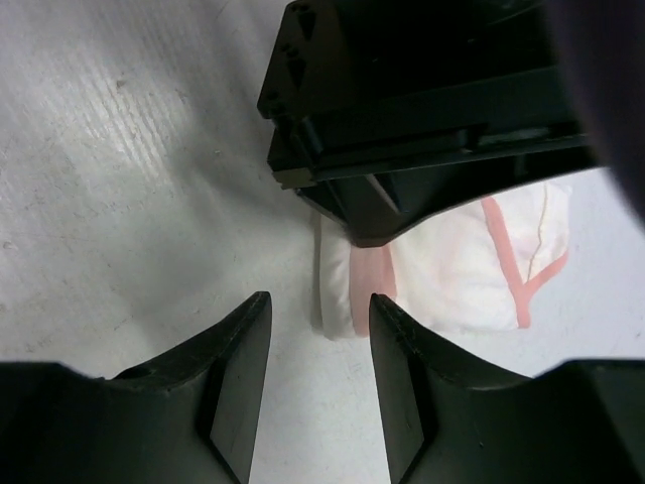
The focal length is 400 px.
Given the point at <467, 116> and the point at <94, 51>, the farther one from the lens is the point at <94, 51>.
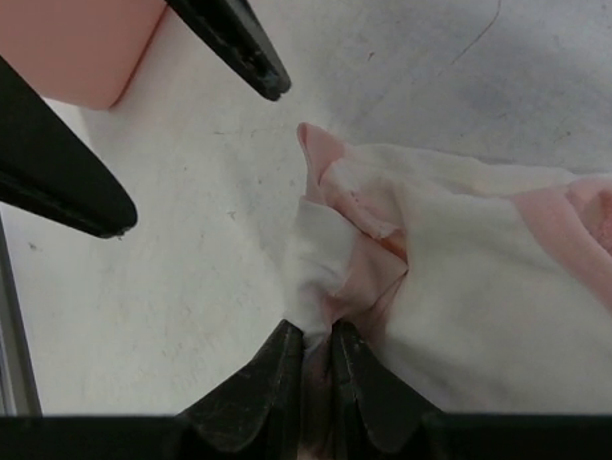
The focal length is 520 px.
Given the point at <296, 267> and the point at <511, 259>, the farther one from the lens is the point at <296, 267>.
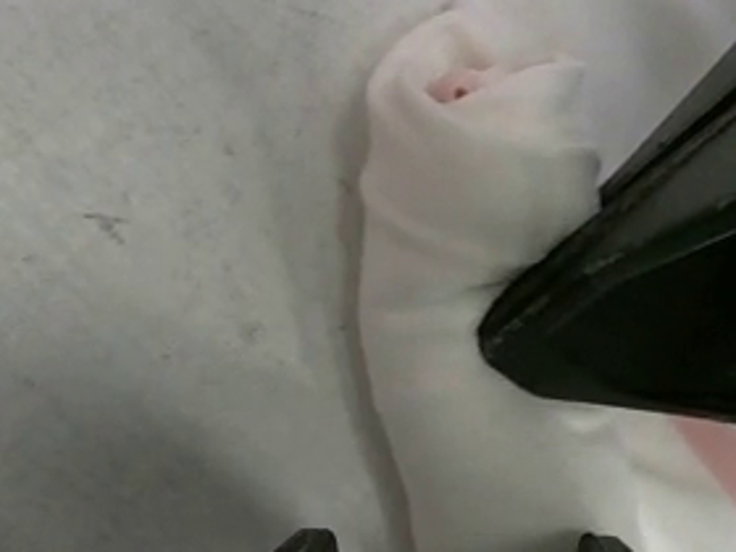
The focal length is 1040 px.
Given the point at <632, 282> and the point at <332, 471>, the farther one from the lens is the point at <332, 471>.
